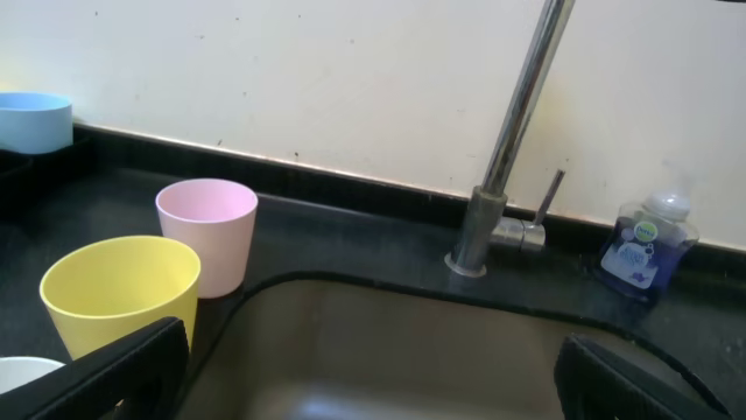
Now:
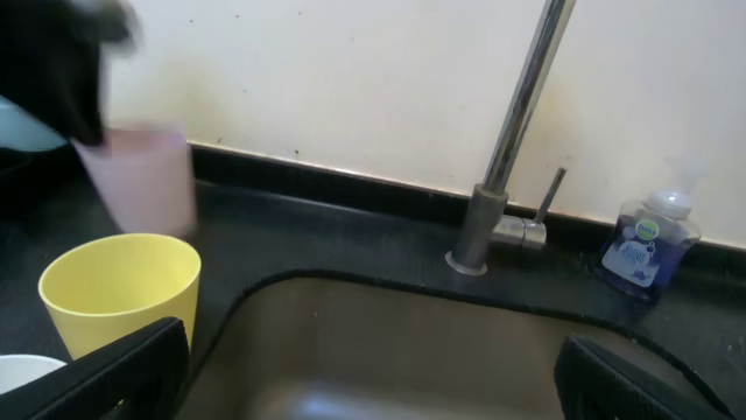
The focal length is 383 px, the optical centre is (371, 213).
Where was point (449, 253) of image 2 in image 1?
[448, 255]
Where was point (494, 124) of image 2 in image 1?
[493, 126]
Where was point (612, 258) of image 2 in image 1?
[611, 260]
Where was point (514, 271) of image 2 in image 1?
[513, 273]
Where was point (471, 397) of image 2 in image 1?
[471, 399]
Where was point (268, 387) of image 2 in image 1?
[268, 389]
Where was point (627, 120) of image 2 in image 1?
[626, 123]
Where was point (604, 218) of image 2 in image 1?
[603, 220]
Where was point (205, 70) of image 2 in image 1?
[205, 72]
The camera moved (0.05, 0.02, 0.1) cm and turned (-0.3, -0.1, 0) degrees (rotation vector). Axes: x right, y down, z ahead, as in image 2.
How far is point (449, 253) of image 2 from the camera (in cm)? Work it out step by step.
Match in image 1: (448, 255)
Lens distortion: small
Corrected for the turn = (448, 255) rotated by (0.3, 0.1, 0) degrees = (449, 253)
Disparity in x = 449 - 449 = 0 px, too small to triangulate
Depth ≈ 45.6 cm
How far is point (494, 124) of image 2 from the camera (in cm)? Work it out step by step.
Match in image 1: (493, 126)
Lens distortion: small
Corrected for the turn = (493, 126) rotated by (0.3, 0.1, 0) degrees = (494, 124)
Disparity in x = 494 - 494 = 0 px, too small to triangulate
Depth ≈ 47.9 cm
